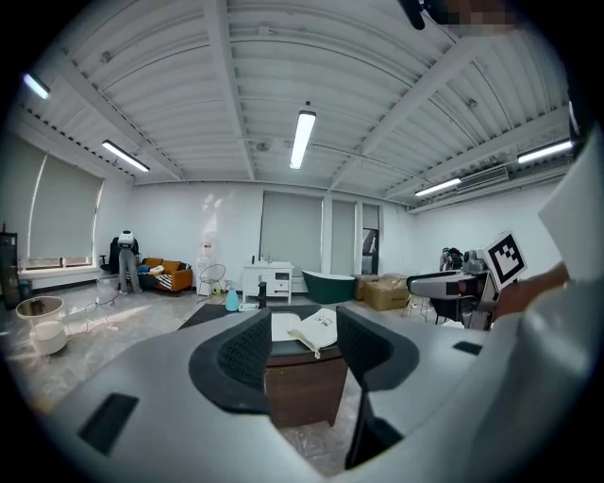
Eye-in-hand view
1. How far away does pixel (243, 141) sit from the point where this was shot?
Approximately 1.74m.
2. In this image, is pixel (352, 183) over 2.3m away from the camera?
Yes
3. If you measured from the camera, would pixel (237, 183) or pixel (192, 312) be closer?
Pixel (192, 312).
